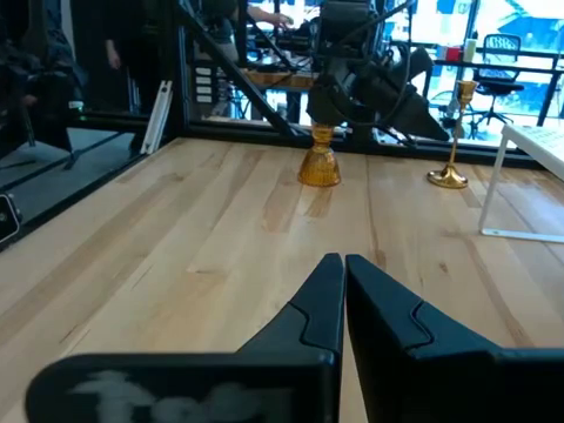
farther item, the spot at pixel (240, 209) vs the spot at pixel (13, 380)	spot at pixel (240, 209)
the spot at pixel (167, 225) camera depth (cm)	46.4
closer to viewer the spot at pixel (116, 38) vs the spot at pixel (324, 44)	spot at pixel (324, 44)
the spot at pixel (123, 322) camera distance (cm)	31.8
